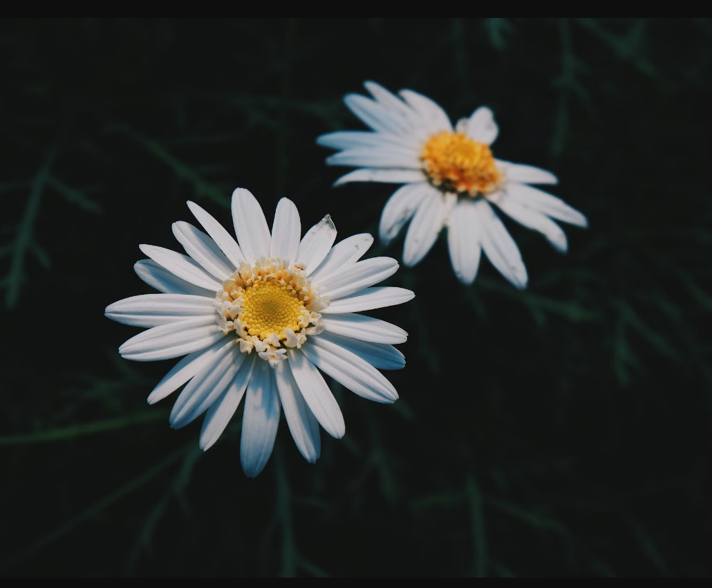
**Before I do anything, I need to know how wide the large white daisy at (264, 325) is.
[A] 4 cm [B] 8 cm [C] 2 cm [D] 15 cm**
[A] 4 cm

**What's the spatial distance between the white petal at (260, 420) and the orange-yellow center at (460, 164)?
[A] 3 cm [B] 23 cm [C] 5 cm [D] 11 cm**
[C] 5 cm

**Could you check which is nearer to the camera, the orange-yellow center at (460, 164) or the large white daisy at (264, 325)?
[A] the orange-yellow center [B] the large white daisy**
[B] the large white daisy

